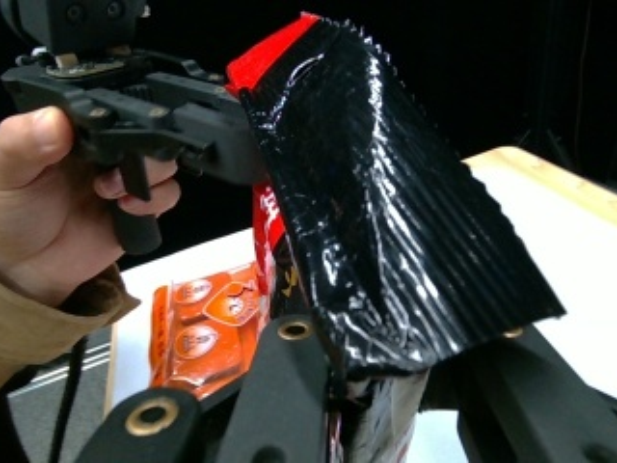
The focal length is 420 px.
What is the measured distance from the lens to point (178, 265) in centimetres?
49.4

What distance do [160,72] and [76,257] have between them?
123mm

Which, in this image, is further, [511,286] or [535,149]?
[535,149]

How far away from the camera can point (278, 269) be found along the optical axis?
0.460 ft

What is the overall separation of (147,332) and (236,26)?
2.806ft

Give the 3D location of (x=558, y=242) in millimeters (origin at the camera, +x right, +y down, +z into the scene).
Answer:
(250, 11, 402)

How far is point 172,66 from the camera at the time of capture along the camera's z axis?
22.0 centimetres

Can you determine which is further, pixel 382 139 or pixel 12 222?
pixel 12 222

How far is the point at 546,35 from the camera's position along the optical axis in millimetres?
1187

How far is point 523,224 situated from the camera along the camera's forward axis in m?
0.43

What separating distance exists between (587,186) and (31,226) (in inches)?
21.84

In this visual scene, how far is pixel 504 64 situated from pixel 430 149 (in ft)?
4.89

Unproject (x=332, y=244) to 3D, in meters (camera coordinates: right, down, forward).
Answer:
(0.004, 0.002, 0.071)

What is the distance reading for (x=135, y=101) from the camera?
0.18m

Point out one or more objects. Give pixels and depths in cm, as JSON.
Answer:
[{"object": "orange pouch", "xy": [209, 326], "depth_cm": 37.2}]

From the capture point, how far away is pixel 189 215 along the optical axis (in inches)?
46.05

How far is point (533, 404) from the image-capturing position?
0.182 feet

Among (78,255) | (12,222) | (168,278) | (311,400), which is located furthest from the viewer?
(168,278)
